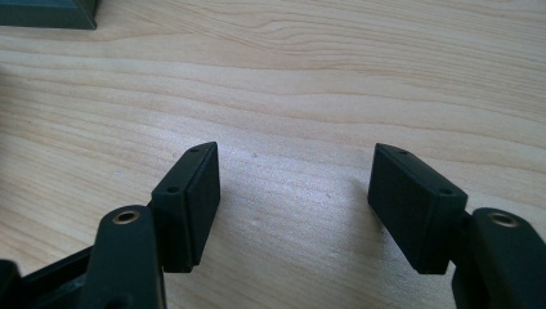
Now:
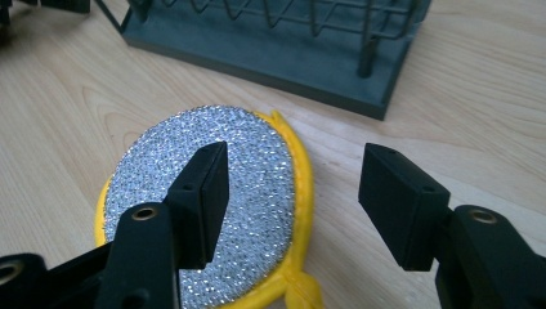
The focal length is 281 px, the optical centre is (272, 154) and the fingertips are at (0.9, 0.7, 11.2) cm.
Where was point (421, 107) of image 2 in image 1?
[135, 11]
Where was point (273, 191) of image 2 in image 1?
out of view
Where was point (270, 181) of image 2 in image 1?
out of view
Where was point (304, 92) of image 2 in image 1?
out of view
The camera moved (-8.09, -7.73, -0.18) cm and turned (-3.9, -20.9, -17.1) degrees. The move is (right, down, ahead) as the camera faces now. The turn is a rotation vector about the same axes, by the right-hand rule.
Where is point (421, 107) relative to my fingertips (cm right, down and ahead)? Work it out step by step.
Match in image 1: (135, 11)
Lens distortion: small
With the camera's turn undone = (135, 11) rotated by (3.9, 20.9, 17.1) degrees = (290, -20)
Disparity in x = 290 - 421 = -131 px
Pixels from centre = 290 - 272 = 18 px
Depth = (focal length * move right - pixels from centre * move ahead) / disparity = (281 * (-8.09) - 18 * (-0.18)) / (-131) = (-2273.29 - (-3.24)) / (-131) = -2270.05 / (-131) = 17.3 cm
Right of the camera = (x - centre x) * depth / focal length = (421 - 272) * 17.3 / 281 = 9.2 cm
Down from the camera = (y - centre y) * depth / focal length = (107 - 154) * 17.3 / 281 = -2.9 cm
From the fingertips = (right, down, depth) - fingertips = (9.2, -2.9, 17.3) - (0.9, 0.7, 11.2) = (8.3, -3.6, 6.1) cm
Between the fingers? no
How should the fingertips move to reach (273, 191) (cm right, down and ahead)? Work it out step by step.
Match in image 1: out of view, so can't triangulate
Depth ≈ 14.3 cm
Right of the camera = (x - centre x) * depth / focal length = (273 - 272) * 14.3 / 281 = 0.1 cm
Down from the camera = (y - centre y) * depth / focal length = (191 - 154) * 14.3 / 281 = 1.9 cm
From the fingertips = (right, down, depth) - fingertips = (0.1, 1.9, 14.3) - (0.9, 0.7, 11.2) = (-0.8, 1.2, 3.1) cm
Between the fingers? no
